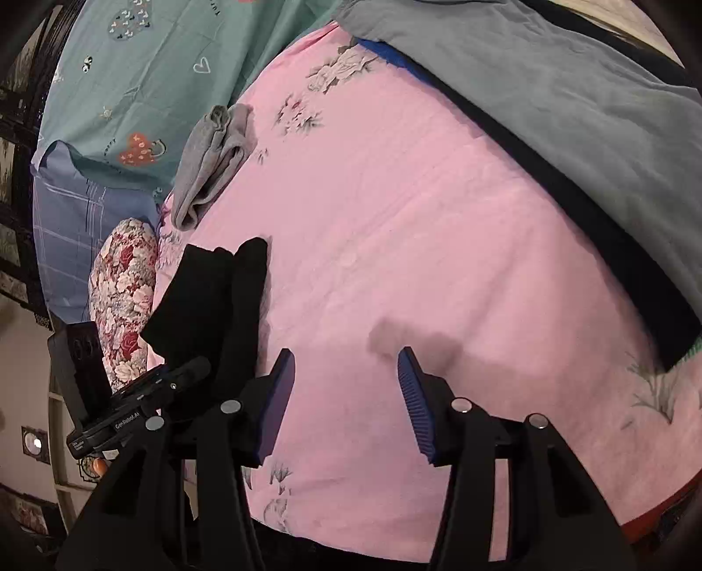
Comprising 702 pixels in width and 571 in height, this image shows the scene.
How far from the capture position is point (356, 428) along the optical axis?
0.468 ft

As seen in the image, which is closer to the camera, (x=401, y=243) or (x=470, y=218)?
(x=470, y=218)

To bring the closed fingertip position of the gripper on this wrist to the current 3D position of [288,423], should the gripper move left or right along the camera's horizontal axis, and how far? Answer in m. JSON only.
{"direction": "left", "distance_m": 0.045}

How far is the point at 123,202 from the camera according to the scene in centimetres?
63.8

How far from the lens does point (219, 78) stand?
46.1 centimetres

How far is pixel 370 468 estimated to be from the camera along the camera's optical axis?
12.5 centimetres

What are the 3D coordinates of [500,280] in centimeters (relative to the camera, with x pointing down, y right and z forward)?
(-0.3, 7.9, 12.3)

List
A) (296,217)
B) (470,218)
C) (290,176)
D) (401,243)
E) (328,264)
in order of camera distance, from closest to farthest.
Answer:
(470,218), (401,243), (328,264), (296,217), (290,176)

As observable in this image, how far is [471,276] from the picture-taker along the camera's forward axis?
136 mm

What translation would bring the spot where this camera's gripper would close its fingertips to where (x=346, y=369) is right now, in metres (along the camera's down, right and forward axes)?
(0.016, -0.002, 0.038)

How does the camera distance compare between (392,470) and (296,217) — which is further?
(296,217)

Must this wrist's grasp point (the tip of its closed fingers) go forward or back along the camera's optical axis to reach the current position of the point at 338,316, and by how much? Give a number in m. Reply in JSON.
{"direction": "forward", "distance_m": 0.059}

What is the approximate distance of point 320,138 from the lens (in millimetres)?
297

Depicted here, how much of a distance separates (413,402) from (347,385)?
68 mm

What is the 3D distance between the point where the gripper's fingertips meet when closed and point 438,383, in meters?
0.048

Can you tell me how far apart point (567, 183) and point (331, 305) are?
0.177m

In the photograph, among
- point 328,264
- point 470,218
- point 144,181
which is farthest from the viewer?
point 144,181

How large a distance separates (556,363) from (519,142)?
0.440 feet

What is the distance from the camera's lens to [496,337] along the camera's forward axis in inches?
4.45

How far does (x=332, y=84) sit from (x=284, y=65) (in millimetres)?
239

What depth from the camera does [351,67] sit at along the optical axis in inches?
12.17

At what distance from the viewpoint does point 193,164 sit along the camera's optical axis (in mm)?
418

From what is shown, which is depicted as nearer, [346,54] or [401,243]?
[401,243]

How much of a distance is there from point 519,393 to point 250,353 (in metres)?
0.210

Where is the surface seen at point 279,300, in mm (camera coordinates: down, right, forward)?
(12, -62, 242)

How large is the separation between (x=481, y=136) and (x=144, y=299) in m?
0.853

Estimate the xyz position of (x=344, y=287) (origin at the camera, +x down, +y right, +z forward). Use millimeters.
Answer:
(1, -2, 195)
